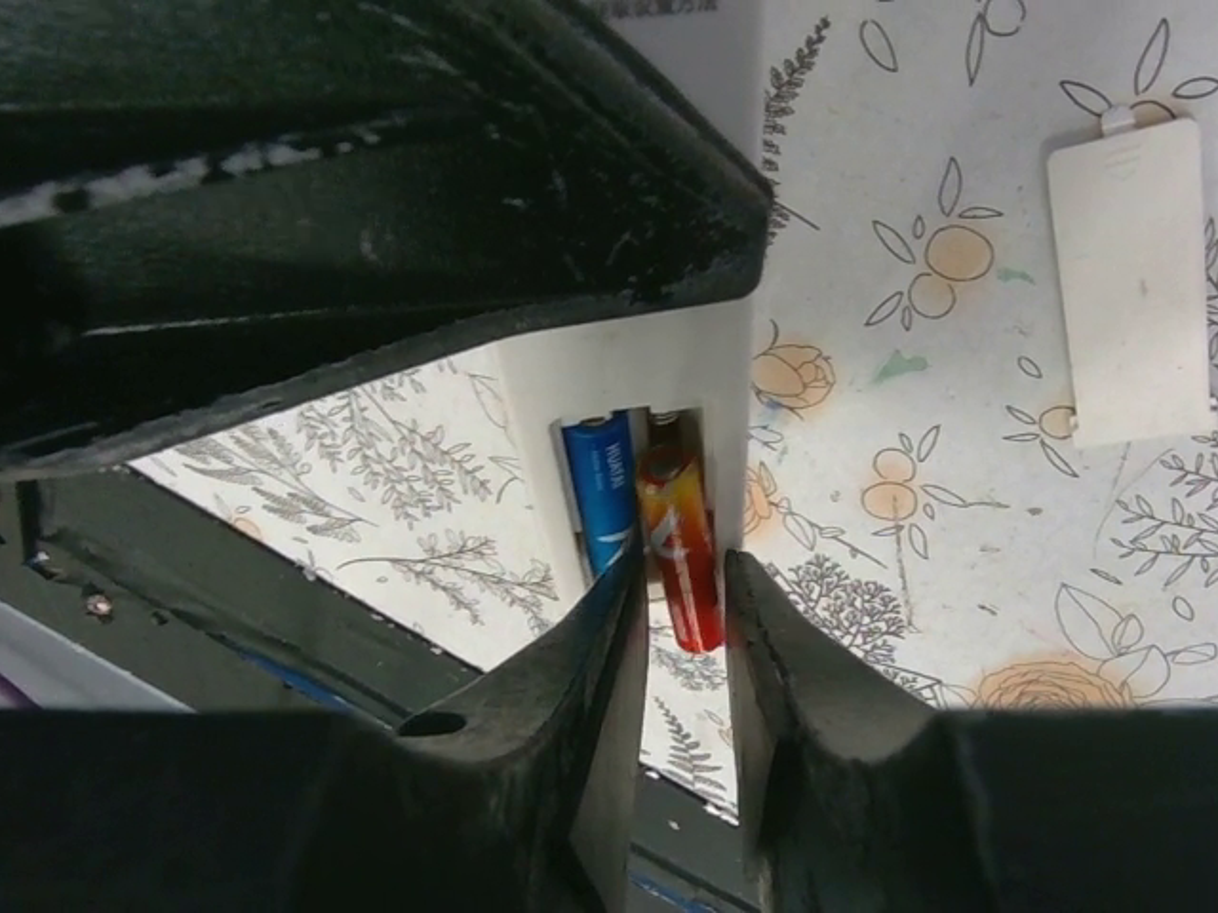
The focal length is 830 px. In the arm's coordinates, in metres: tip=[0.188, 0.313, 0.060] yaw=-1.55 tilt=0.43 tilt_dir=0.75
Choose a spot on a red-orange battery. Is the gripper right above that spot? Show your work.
Red-orange battery: pixel (667, 470)
Where the gripper would land: (684, 566)
Error right in the image ≈ 0.001 m
Error up in the image ≈ 0.027 m
Image right, in the arm's axes = (cos(yaw), sin(yaw)) = (cos(-1.55), sin(-1.55)) = (0.021, -1.000)
Image up, in the arm's axes = (-sin(yaw), cos(yaw)) = (1.000, 0.021)
Move = error right × image right + error up × image up = 0.001 × (0.021, -1.000) + 0.027 × (1.000, 0.021) = (0.027, 0.000) m
Target = tip + move = (0.188, 0.313) + (0.027, 0.000) = (0.215, 0.313) m
Length of the move = √(0.027² + 0.000²) = 0.027 m
Lined up (within 0.02 m)? 0.027 ≥ 0.02, so no
